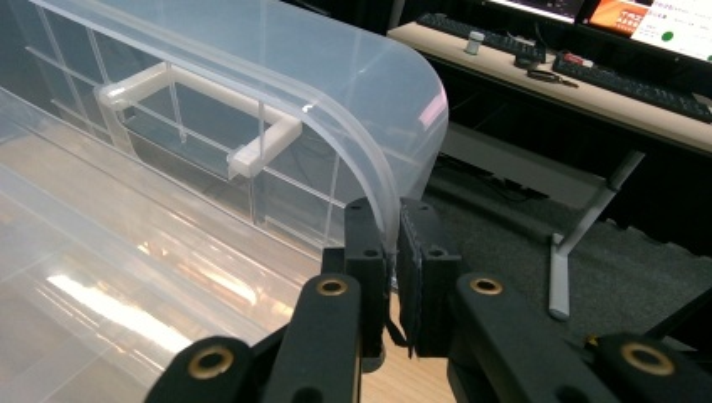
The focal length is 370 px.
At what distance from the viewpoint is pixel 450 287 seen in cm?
8.0

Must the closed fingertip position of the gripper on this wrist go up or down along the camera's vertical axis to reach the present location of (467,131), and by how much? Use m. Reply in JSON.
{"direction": "up", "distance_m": 0.306}

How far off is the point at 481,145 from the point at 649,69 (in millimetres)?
606

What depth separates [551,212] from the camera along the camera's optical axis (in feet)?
6.22

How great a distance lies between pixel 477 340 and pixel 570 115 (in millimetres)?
946

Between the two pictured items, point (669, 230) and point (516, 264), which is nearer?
point (516, 264)

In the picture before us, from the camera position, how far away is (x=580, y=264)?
161.4 cm

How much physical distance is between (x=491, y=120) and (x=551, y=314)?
2.965 ft

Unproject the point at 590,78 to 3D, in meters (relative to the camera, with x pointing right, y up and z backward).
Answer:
(0.714, 0.376, -1.100)

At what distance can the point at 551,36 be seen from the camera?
4.309 ft

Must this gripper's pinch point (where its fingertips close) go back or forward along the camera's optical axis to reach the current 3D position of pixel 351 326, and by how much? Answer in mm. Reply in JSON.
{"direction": "back", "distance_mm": 49}

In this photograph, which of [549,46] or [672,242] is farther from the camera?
[672,242]

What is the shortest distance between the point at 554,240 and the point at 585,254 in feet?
0.56

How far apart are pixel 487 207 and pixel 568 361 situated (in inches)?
73.83

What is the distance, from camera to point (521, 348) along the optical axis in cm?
5.7

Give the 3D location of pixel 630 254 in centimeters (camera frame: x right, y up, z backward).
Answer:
(132.8, -25.5, -174.7)

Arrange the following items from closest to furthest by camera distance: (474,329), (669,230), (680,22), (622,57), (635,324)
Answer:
(474,329), (680,22), (622,57), (635,324), (669,230)

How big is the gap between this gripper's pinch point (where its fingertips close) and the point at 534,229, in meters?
1.86

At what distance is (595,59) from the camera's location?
1.31 m

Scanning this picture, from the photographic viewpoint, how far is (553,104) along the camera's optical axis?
2.849ft

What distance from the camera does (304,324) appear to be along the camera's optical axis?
0.06 meters

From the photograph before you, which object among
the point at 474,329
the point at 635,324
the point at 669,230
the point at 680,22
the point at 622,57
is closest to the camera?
the point at 474,329

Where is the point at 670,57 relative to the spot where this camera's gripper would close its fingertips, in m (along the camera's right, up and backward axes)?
(1.010, 0.471, -1.059)

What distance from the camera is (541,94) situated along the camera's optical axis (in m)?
0.89

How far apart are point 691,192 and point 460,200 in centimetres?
104.0

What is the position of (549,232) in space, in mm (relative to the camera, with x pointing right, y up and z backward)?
(940, -149, -1755)
